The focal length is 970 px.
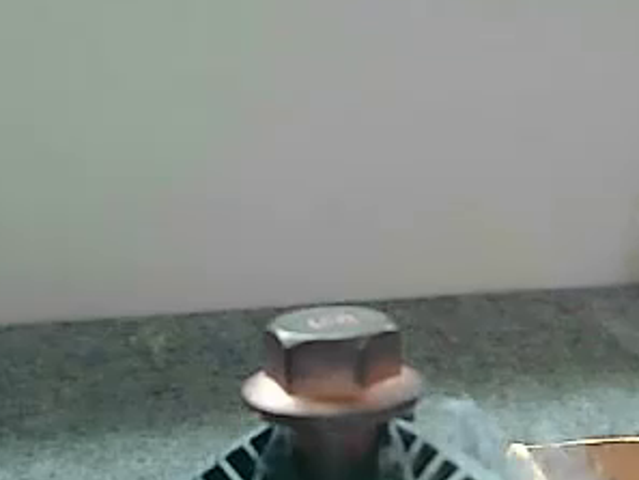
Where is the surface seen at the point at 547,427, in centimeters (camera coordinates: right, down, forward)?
(11.3, 9.3, 47.3)

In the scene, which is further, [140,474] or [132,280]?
[132,280]

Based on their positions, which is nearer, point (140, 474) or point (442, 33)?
point (140, 474)

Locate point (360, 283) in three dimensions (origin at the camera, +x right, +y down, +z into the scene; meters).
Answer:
(0.024, 0.025, 0.558)

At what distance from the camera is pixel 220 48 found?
18.40 inches

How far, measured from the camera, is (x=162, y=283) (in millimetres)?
516

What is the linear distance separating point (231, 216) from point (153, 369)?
3.56 inches

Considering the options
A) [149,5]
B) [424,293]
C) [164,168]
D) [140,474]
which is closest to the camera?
[140,474]

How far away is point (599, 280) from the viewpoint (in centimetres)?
61.8

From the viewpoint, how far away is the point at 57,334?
494mm

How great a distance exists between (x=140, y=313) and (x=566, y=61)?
26.7cm

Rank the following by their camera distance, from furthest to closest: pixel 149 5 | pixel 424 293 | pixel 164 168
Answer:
pixel 424 293, pixel 164 168, pixel 149 5

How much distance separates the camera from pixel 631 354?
0.55 meters

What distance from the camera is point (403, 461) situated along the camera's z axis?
120 millimetres

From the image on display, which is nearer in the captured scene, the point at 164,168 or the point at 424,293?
the point at 164,168

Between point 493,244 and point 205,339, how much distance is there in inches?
7.26

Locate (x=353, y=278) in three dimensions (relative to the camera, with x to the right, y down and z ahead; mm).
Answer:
(20, 22, 555)

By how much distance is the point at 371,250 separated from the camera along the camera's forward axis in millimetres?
549

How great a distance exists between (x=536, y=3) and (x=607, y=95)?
77mm

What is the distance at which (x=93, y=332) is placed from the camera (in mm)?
499

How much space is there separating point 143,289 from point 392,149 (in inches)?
5.99

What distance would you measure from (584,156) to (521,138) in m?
0.05

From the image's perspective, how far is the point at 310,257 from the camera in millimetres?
539
